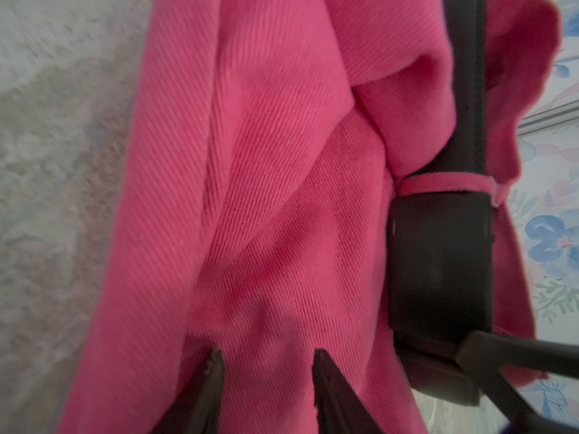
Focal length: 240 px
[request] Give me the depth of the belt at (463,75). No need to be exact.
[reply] 139 millimeters or so.
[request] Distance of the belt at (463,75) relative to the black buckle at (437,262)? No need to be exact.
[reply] Approximately 95 millimeters.
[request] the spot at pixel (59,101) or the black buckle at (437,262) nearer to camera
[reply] That's the spot at pixel (59,101).
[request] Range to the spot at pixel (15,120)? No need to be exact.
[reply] Approximately 62 millimeters.
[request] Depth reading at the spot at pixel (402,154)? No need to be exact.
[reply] The spot at pixel (402,154) sits about 138 millimeters away.
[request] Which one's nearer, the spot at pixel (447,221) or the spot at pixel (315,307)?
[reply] It's the spot at pixel (315,307).
